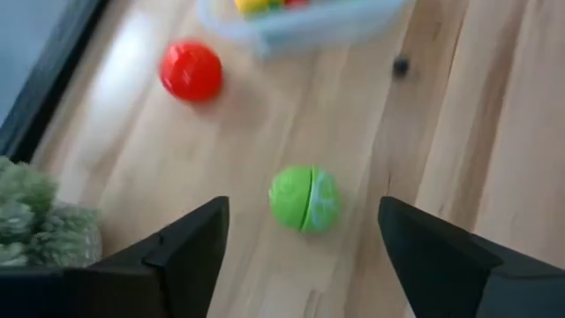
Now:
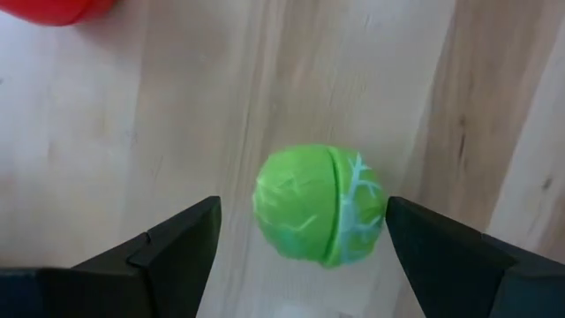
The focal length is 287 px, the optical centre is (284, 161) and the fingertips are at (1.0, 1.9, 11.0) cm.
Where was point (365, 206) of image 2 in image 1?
[325, 190]
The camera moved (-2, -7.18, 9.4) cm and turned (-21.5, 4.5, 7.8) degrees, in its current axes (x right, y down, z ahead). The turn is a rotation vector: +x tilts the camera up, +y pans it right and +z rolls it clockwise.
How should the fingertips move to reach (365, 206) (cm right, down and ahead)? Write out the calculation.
In image 1: (325, 190)
Lens distortion: small
With the camera's turn undone = (325, 190) rotated by (21.5, -4.5, -7.8) degrees = (299, 76)
Disparity in y = 76 - 206 = -130 px
Pixels from centre = 76 - 161 = -85 px
Depth = (focal length * move down - pixels from centre * move ahead) / disparity = (287 * (-7.18) - (-85) * 9.4) / (-130) = (-2060.66 - (-799)) / (-130) = -1261.66 / (-130) = 9.7 cm
Right of the camera = (x - centre x) * depth / focal length = (365 - 284) * 9.7 / 287 = 2.7 cm
Down from the camera = (y - centre y) * depth / focal length = (206 - 161) * 9.7 / 287 = 1.5 cm
Offset = (right, down, depth) - fingertips = (2.7, 1.5, 9.7) - (1.0, 1.9, 11.0) = (1.7, -0.4, -1.3) cm
Is that point where the fingertips would close? yes
